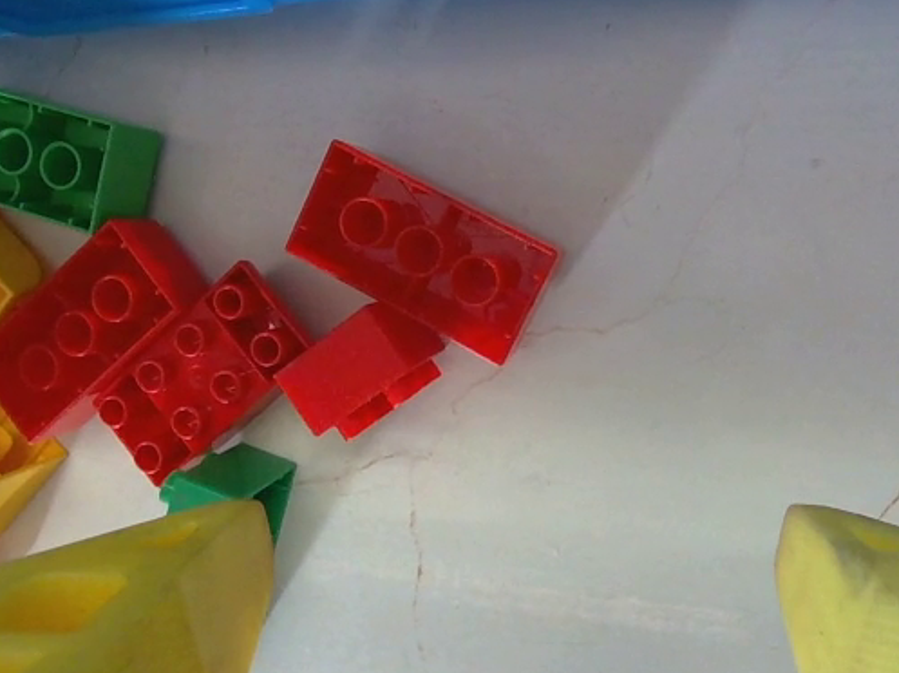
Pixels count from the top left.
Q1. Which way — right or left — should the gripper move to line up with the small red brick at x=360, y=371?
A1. left

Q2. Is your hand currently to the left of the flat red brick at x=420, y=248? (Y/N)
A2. N

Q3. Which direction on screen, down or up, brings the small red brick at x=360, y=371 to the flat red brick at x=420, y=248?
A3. up

